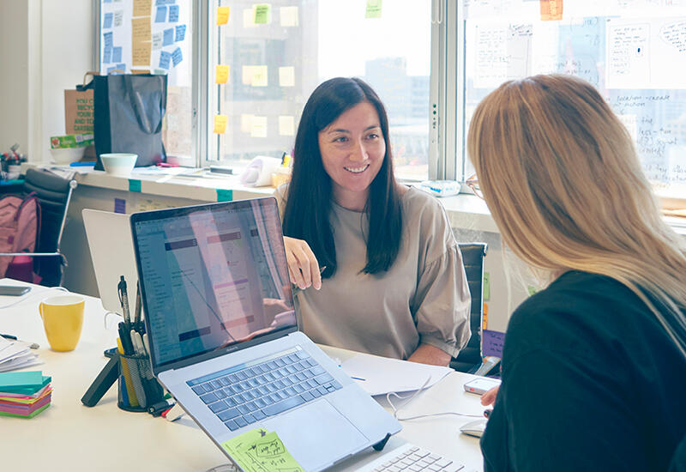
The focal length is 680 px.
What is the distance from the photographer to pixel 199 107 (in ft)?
11.8

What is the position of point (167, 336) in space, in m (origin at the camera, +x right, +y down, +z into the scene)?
(-0.28, 0.16, 1.08)

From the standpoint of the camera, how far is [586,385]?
678 millimetres

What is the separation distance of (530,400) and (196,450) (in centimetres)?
59

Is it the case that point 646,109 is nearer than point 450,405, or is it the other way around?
point 450,405

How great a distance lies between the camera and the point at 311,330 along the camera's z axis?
5.73 ft

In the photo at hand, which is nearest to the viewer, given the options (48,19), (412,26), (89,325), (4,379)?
(4,379)

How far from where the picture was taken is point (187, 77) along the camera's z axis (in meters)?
3.70

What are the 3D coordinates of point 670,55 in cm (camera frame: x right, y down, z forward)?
(108, -60, 224)

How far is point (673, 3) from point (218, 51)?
220 centimetres

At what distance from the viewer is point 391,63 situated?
2.88 m

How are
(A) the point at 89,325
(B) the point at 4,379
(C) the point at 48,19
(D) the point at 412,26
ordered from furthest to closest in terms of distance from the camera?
1. (C) the point at 48,19
2. (D) the point at 412,26
3. (A) the point at 89,325
4. (B) the point at 4,379

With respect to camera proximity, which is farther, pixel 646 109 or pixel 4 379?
pixel 646 109

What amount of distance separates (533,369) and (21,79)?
12.5 ft

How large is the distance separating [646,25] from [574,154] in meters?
1.72

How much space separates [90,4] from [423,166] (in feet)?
8.03

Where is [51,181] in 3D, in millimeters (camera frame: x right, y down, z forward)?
(-1361, -255, 3174)

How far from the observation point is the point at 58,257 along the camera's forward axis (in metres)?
3.18

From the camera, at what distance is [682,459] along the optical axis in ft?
2.03

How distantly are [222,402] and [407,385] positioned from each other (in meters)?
0.41

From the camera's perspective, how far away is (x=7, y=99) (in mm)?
3898

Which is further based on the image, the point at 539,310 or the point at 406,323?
the point at 406,323

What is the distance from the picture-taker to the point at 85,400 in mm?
1246
